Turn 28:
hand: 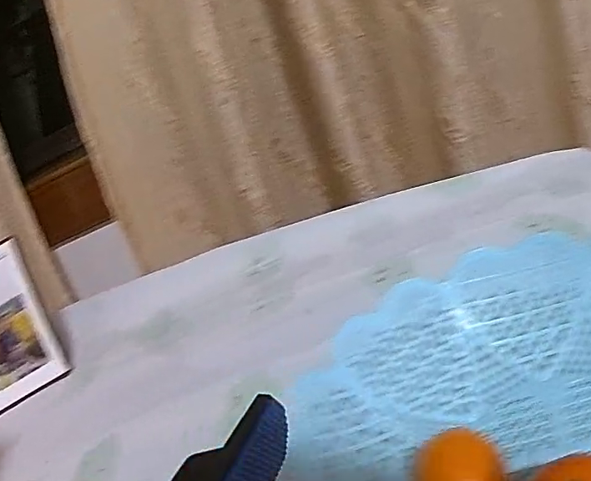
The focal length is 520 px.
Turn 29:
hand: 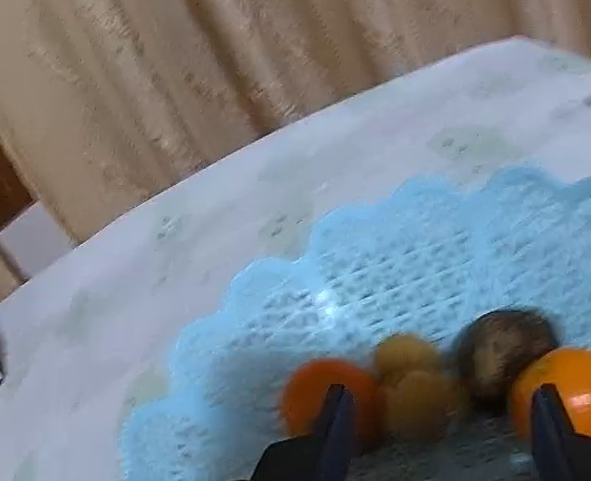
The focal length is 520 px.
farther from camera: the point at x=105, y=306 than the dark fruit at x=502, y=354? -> yes
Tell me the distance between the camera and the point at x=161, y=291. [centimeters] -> 37.9cm
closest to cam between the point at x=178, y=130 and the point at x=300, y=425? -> the point at x=300, y=425
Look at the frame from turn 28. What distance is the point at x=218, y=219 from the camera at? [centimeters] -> 77.3cm
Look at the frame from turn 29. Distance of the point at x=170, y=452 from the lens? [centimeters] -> 17.9cm
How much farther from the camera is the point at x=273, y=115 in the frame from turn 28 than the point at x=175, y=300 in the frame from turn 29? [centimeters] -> 40.8cm
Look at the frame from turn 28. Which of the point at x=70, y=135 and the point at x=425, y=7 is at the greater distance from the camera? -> the point at x=70, y=135
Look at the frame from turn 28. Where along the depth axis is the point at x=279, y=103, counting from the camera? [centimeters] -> 76.3cm
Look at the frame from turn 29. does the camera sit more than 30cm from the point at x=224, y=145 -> yes
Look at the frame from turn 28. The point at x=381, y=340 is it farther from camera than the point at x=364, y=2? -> no
